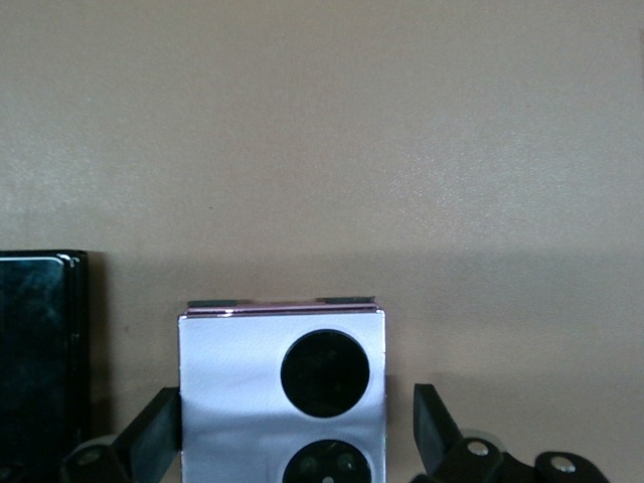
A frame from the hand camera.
Point the gripper at the lavender phone at (282,387): going by the camera picture, up or down? -> Up.
The gripper tips — how far from the longer black phone at (39,363)? -> 9.6 centimeters.
Need the left-right offset of the lavender phone at (282,387) wrt the fingertips. -> 0.5 centimeters to the left.
